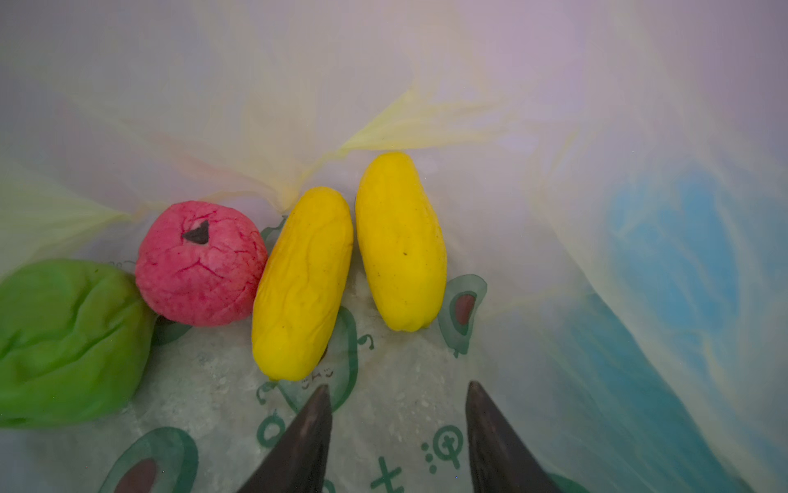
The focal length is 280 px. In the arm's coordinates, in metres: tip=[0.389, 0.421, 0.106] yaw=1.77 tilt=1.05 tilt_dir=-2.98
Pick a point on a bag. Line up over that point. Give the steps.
Bag: at (587, 124)
Going straight down, the gripper lands at: (384, 413)
Error right in the image ≈ 0.228 m
Error up in the image ≈ 0.268 m
Image right, in the arm's axes = (cos(yaw), sin(yaw)) = (cos(1.77), sin(1.77)) = (-0.198, 0.980)
Image up, in the arm's axes = (-sin(yaw), cos(yaw)) = (-0.980, -0.198)
Move = error right * image right + error up * image up = 0.228 * (-0.198, 0.980) + 0.268 * (-0.980, -0.198) = (-0.308, 0.170) m
Target = tip + move = (0.389, 0.421) + (-0.308, 0.170) = (0.081, 0.591) m
Distance to move = sqrt((-0.308)^2 + 0.170^2) = 0.352 m
Lined up before the move (within 0.02 m)? 0.352 >= 0.02, so no
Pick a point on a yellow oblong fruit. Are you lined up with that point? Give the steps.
Yellow oblong fruit: at (305, 274)
Going straight down, the gripper lands at: (384, 413)
Error right in the image ≈ -0.047 m
Error up in the image ≈ 0.060 m
Image right, in the arm's axes = (cos(yaw), sin(yaw)) = (cos(1.77), sin(1.77)) = (-0.198, 0.980)
Image up, in the arm's axes = (-sin(yaw), cos(yaw)) = (-0.980, -0.198)
Move = error right * image right + error up * image up = -0.047 * (-0.198, 0.980) + 0.060 * (-0.980, -0.198) = (-0.049, -0.058) m
Target = tip + move = (0.389, 0.421) + (-0.049, -0.058) = (0.340, 0.363) m
Distance to move = sqrt((-0.049)^2 + (-0.058)^2) = 0.076 m
Lined up (within 0.02 m)? 0.076 >= 0.02, so no
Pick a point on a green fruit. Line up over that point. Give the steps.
Green fruit: at (78, 319)
Going straight down, the gripper lands at: (384, 413)
Error right in the image ≈ -0.140 m
Error up in the image ≈ 0.031 m
Image right, in the arm's axes = (cos(yaw), sin(yaw)) = (cos(1.77), sin(1.77)) = (-0.198, 0.980)
Image up, in the arm's axes = (-sin(yaw), cos(yaw)) = (-0.980, -0.198)
Move = error right * image right + error up * image up = -0.140 * (-0.198, 0.980) + 0.031 * (-0.980, -0.198) = (-0.003, -0.143) m
Target = tip + move = (0.389, 0.421) + (-0.003, -0.143) = (0.386, 0.278) m
Distance to move = sqrt((-0.003)^2 + (-0.143)^2) = 0.143 m
Lined up before the move (within 0.02 m)? 0.143 >= 0.02, so no
